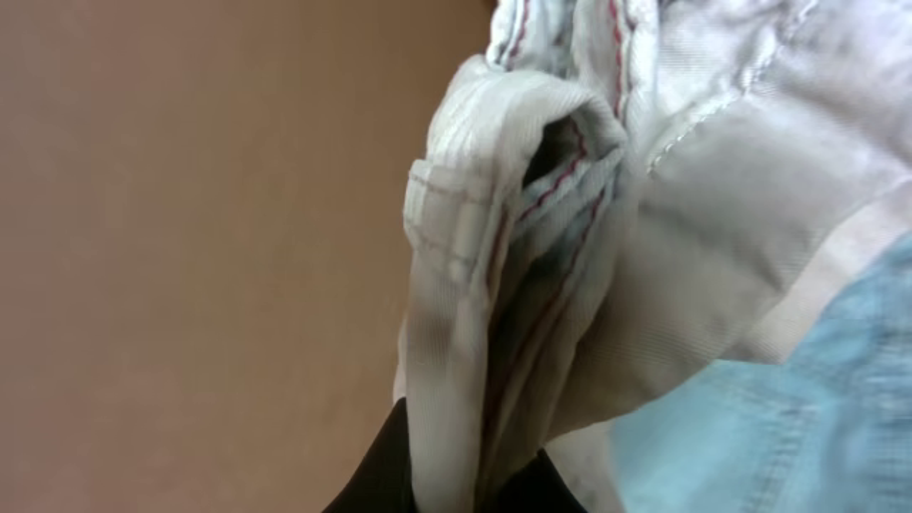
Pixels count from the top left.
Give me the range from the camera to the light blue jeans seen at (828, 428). 272 millimeters.
